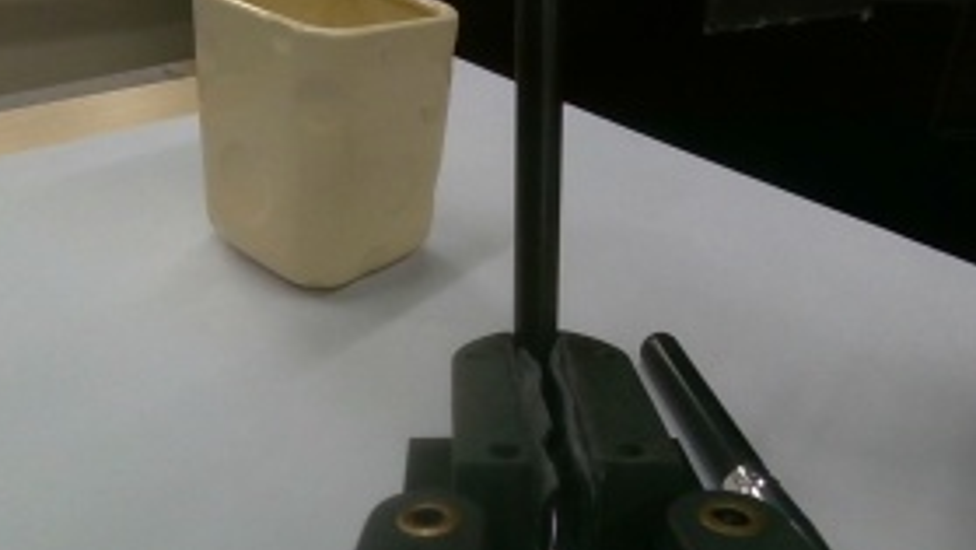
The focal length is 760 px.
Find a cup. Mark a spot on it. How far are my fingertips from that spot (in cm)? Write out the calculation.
Where the fingertips would meet: at (527, 401), depth ≈ 11.4 cm
Cup: at (323, 43), depth ≈ 25.3 cm
Forward = object depth - fingertip depth = 25.3 - 11.4 = 13.9 cm
Right of the fingertips ≈ -5.6 cm
Down from the fingertips ≈ -11.0 cm
Total distance = √(forward² + right² + down²) = √(13.9² + (-5.6)² + (-11.0)²) = 18.6 cm
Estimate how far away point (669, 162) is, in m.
0.489
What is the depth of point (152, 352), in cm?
27.6
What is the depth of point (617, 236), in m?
0.402
